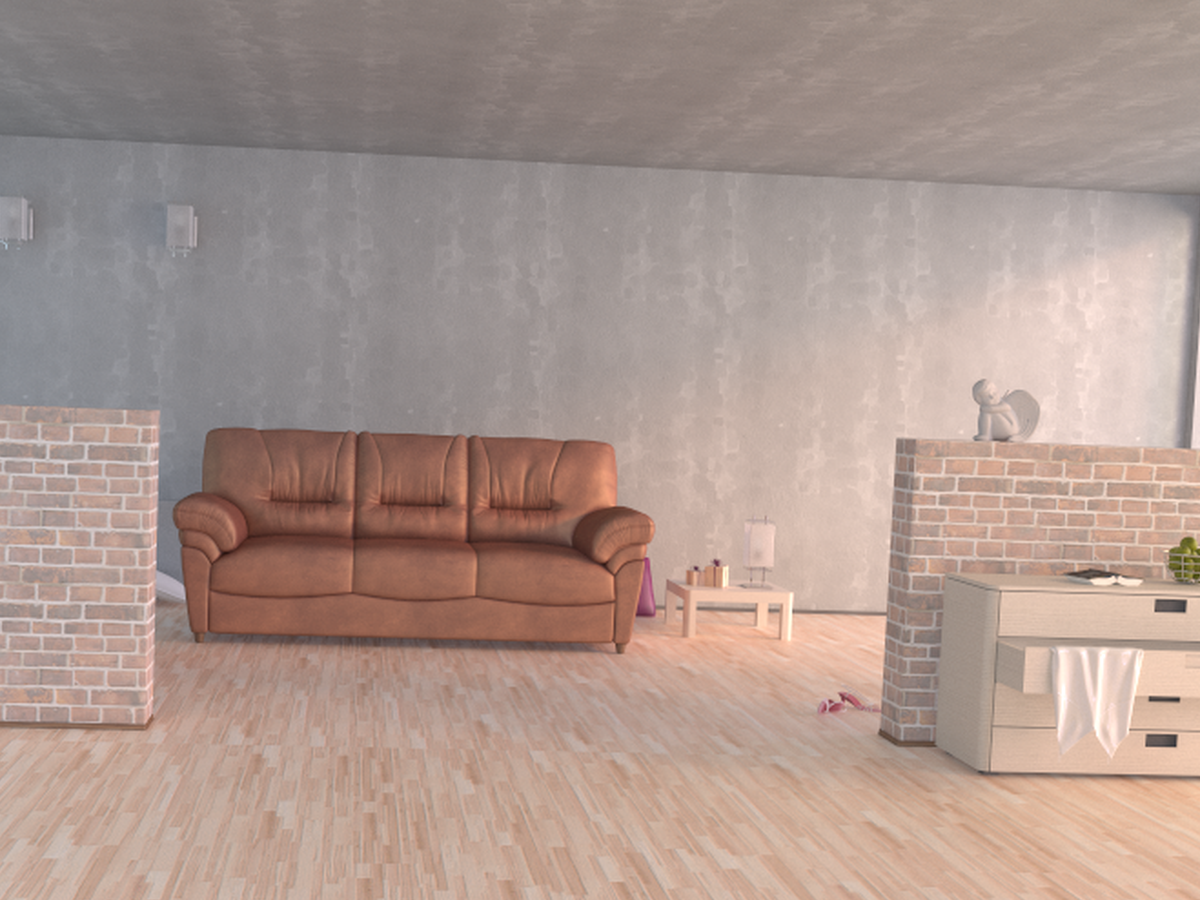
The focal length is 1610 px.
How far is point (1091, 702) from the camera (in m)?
4.881
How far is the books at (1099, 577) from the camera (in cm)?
529.0
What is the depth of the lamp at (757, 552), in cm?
829.6
